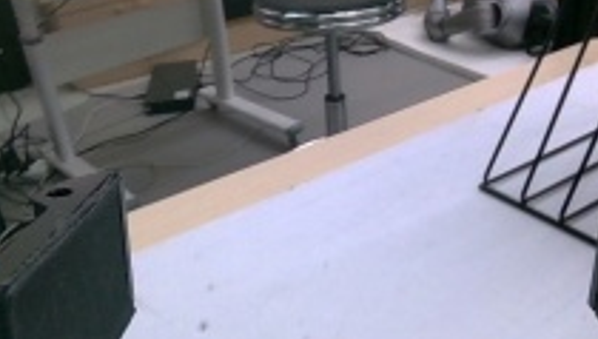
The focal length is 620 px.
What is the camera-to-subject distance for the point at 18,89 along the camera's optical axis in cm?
264.2

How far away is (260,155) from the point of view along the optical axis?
190.3cm

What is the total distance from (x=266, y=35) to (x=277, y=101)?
2.260 feet

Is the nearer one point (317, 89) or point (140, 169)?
point (140, 169)

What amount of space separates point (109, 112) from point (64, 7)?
44.5 centimetres

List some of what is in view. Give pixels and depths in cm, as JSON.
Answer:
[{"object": "rack", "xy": [579, 121], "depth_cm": 52.1}]

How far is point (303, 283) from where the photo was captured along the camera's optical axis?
1.201ft

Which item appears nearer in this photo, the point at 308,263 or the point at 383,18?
the point at 308,263

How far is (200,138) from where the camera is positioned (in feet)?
6.71

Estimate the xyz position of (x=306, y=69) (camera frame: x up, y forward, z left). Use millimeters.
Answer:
(411, 2558, -30)

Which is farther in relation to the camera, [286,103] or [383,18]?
[286,103]

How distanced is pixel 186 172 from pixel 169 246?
145.8 centimetres

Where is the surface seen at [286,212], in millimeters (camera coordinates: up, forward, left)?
(-30, 435, 9)

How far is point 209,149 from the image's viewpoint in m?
1.97

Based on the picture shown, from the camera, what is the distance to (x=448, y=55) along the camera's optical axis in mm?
2458

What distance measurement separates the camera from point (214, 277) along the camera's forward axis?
0.38 meters

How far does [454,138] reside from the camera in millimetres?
511

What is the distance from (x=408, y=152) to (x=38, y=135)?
1891 millimetres
